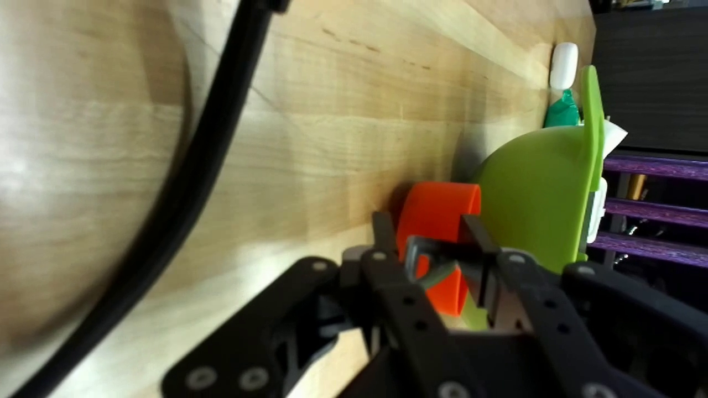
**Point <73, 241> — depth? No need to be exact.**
0.09 m

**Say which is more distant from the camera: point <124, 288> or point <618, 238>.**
Point <618, 238>

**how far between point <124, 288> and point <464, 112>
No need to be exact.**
0.26 m

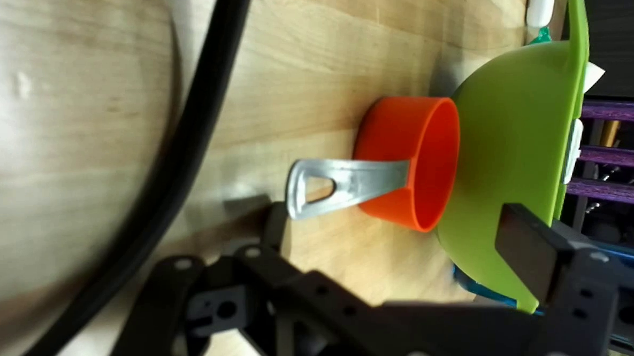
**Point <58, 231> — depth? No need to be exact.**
0.09 m

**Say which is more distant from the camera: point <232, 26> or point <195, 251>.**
Point <195, 251>

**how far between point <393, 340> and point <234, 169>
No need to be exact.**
0.08 m

